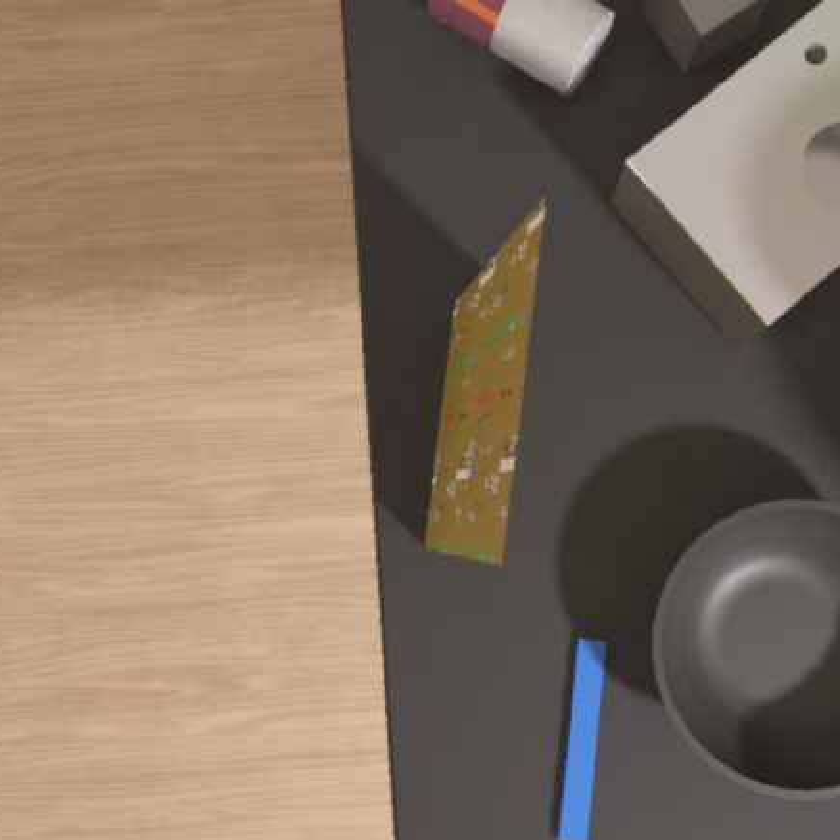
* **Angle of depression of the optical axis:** 82°
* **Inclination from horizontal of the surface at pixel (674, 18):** 90°
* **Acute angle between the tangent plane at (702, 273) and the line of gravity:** 0°
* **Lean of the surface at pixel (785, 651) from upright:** 90°
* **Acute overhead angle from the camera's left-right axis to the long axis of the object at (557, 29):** 33°
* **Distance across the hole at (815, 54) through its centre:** 0.8 cm
